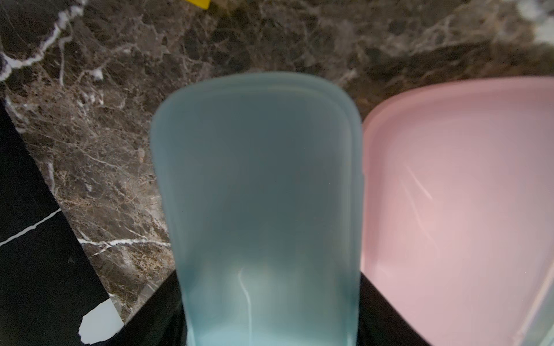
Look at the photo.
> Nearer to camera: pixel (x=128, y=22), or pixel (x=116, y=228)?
Pixel (x=128, y=22).
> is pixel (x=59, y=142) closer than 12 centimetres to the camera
No.
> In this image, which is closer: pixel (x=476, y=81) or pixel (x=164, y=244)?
Pixel (x=476, y=81).
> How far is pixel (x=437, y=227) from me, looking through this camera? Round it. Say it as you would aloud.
Nine centimetres.
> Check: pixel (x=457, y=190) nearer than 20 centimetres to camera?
Yes.
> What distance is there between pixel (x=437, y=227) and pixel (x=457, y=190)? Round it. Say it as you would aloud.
Two centimetres.
